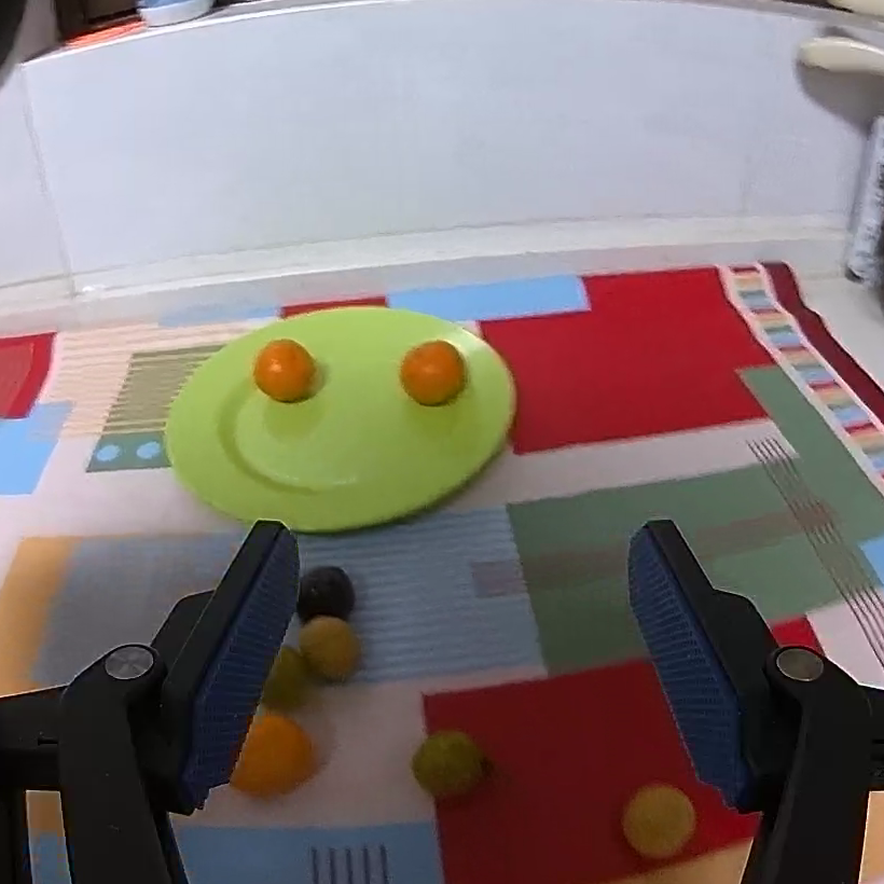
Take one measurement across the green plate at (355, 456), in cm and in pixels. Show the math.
True size ~ 21.7 cm
Edge pixels: (169, 451), (513, 386)
Size in the image = sqrt((513 - 169)**2 + (451 - 386)**2) = 350 px
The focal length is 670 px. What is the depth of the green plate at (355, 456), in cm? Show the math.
Distance from the camera = focal length * true size / size in the image = 670 * 21.7 / 350 = 41.5 cm
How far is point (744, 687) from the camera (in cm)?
7.0
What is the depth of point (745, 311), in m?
0.513
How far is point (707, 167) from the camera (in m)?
0.521
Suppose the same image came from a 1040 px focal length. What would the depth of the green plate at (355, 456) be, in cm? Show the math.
Distance from the camera = focal length * true size / size in the image = 1040 * 21.7 / 350 = 64.5 cm
